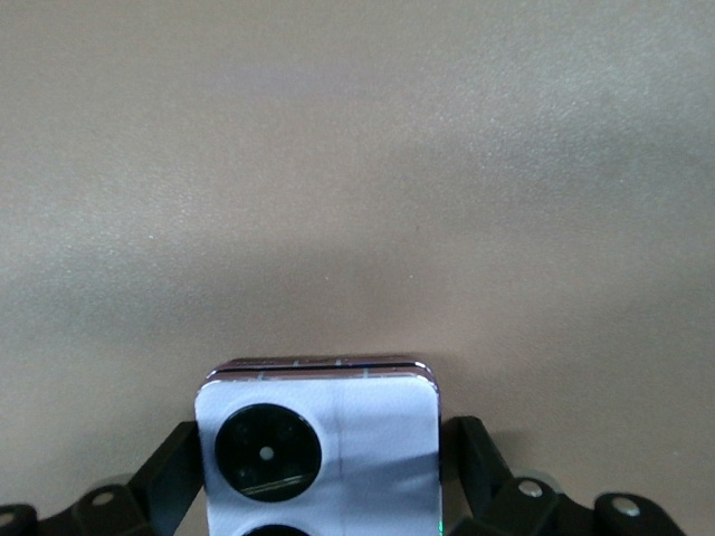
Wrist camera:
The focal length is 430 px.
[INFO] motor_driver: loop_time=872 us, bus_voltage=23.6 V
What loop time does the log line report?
872 us

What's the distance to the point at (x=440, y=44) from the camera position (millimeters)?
126 mm.

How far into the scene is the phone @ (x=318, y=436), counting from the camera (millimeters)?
126 mm.

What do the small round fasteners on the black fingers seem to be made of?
Shiny metal

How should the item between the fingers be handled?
Hold it gently by its sides and avoid pressing on or scratching the lenses.

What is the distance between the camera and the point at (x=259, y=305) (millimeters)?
139 mm.

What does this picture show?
A pale folding phone with large round camera lenses sits between two black gripper fingers, against a plain greyish-beige surface.

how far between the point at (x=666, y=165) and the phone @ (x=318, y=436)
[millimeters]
131 mm.

